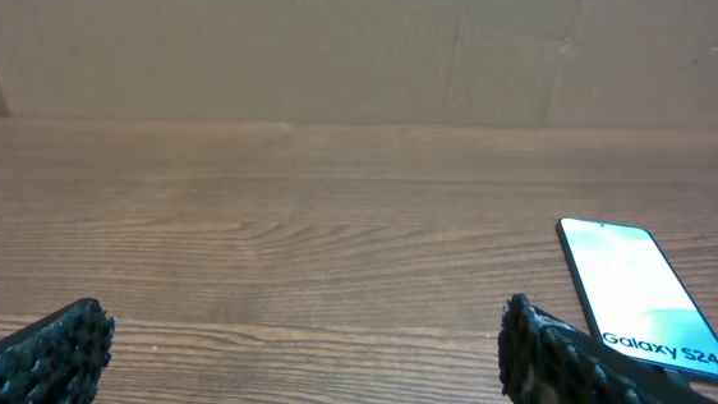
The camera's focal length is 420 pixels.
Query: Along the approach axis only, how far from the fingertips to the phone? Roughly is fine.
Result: Roughly 6 inches.
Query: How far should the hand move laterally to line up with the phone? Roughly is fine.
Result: About 9 inches right, I think.
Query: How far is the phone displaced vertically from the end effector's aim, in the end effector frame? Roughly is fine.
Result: Approximately 6 inches down.
